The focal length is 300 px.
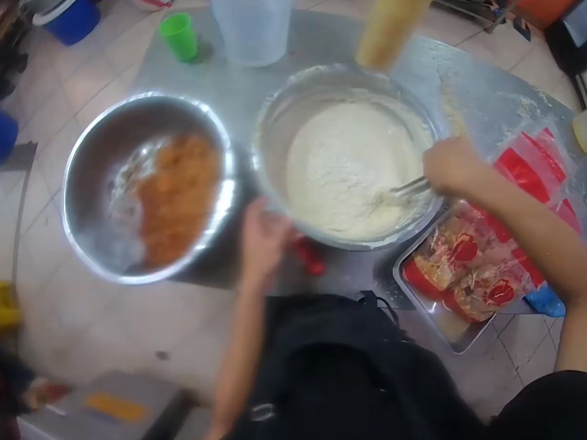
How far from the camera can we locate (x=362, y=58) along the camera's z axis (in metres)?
0.647

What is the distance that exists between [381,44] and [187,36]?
456mm

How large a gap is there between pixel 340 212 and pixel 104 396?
1086 millimetres

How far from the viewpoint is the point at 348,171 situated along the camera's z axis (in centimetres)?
61.4

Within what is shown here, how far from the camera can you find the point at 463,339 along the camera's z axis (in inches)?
24.99

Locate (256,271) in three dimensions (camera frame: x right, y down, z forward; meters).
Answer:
(-0.056, 0.078, 0.449)

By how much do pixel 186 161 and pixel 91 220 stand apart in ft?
0.792

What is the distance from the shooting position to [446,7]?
1.650m

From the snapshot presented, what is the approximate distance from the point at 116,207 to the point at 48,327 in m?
1.750

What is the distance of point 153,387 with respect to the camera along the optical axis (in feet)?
3.303

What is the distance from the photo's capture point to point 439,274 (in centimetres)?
55.7

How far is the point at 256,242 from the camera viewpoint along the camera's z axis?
0.467 meters

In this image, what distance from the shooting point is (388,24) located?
514 mm

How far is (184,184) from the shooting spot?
599mm

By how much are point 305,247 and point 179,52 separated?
22.55 inches

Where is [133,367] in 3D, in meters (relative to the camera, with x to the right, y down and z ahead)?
(-0.899, 0.811, 1.340)

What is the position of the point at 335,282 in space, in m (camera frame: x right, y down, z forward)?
(0.092, 0.133, 0.630)
